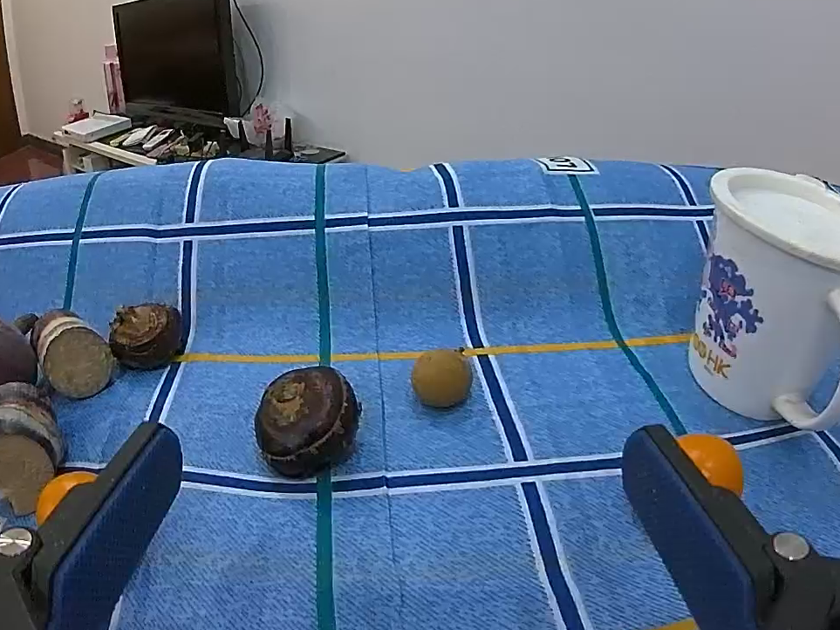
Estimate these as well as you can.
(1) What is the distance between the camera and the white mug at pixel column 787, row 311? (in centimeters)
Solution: Roughly 18 centimeters
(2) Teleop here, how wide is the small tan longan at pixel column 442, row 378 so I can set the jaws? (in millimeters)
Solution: Roughly 27 millimeters
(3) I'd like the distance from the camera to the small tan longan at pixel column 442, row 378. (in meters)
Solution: Roughly 0.23 meters
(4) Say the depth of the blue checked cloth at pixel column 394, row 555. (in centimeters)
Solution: Roughly 17 centimeters
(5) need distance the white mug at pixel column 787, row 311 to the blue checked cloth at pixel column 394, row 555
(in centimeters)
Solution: Roughly 18 centimeters
